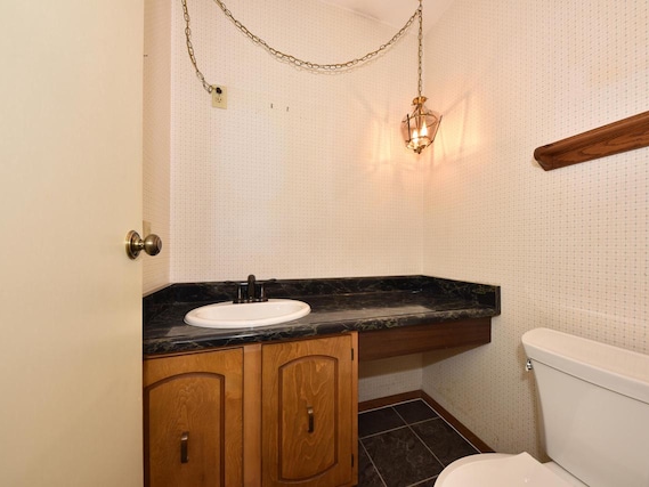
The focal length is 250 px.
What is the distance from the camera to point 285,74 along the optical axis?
1.50m

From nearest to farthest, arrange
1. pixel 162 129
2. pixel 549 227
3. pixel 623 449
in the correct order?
pixel 623 449 < pixel 549 227 < pixel 162 129

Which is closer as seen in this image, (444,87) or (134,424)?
(134,424)

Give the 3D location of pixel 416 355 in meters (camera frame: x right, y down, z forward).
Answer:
(0.68, 0.81, 1.80)

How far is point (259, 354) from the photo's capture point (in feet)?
3.07

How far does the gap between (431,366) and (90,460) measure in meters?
1.75

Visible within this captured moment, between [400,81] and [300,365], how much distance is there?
6.08ft

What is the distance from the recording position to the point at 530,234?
107 cm

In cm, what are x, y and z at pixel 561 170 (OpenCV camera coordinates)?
(95, -29, 97)

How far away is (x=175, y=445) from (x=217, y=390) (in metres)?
0.21

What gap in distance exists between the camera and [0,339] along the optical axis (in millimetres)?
341

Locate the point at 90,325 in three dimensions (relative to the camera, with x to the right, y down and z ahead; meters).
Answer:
(-0.46, 0.16, 0.52)

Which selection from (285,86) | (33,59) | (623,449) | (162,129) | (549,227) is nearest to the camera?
(33,59)

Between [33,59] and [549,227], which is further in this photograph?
[549,227]

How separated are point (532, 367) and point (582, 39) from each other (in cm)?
124

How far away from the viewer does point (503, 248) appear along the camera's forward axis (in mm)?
1194

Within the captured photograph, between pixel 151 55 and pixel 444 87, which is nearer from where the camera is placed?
pixel 151 55

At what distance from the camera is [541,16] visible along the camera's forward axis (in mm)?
1039

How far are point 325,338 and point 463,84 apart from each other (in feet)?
5.22

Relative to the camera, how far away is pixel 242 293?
1.39 m

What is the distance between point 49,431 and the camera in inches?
16.4

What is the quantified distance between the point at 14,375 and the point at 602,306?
1.48 m

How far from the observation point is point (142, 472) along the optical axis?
75 centimetres
